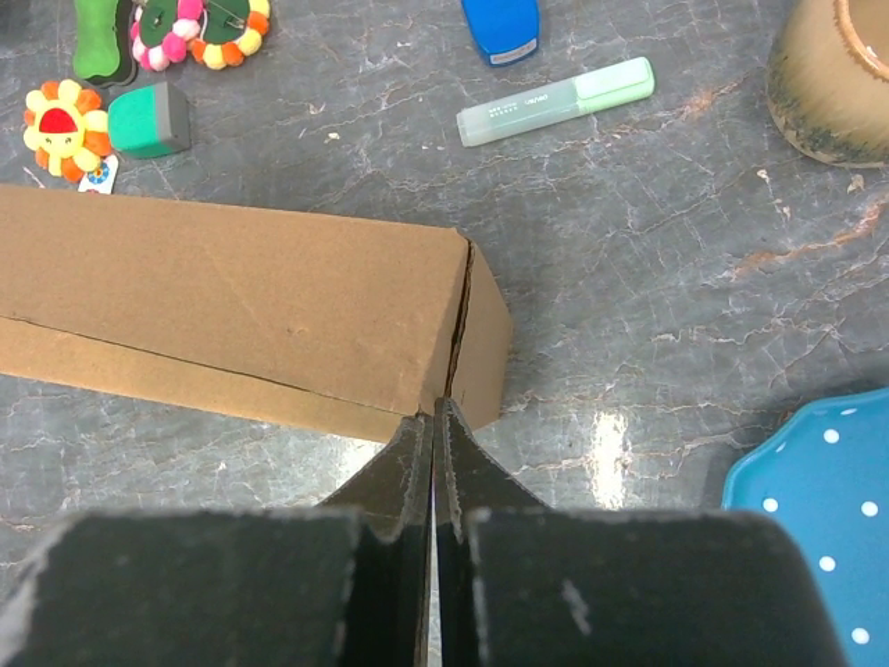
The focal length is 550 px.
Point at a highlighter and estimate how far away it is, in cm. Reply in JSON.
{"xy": [618, 84], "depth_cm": 31.4}
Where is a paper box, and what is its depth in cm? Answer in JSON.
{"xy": [325, 323], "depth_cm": 15.6}
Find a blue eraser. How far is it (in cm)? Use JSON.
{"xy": [504, 27], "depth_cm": 32.7}
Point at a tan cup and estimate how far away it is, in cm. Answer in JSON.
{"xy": [825, 75], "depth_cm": 23.9}
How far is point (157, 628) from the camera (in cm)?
3.0
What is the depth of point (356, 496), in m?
0.083
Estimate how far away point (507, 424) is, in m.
0.327
